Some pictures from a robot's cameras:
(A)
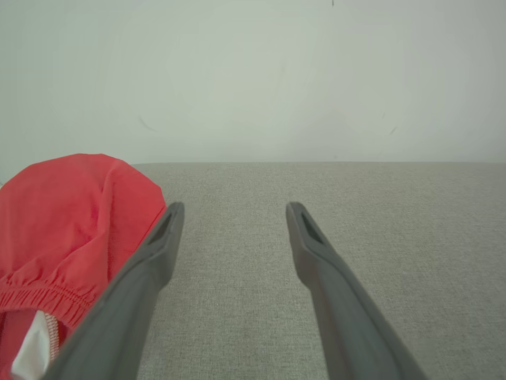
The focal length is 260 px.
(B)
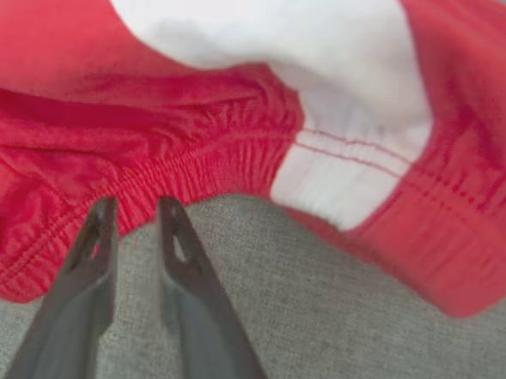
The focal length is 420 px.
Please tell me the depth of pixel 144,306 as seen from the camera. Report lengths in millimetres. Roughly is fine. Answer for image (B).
135 millimeters.
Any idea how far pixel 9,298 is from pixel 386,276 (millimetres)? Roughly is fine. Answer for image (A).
296 millimeters.
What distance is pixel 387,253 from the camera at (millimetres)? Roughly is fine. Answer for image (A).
272 millimeters.
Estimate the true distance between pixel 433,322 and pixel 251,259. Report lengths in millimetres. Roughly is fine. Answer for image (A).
160 millimeters.
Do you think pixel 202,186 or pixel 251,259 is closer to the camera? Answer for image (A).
Pixel 251,259.
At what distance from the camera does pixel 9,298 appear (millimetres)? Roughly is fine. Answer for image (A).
147 millimeters.
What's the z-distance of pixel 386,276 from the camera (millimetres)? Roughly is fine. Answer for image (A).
251 millimeters.
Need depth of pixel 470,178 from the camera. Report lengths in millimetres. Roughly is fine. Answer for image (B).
95 millimeters.
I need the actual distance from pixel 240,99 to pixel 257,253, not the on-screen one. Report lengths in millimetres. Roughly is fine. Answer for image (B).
50 millimeters.
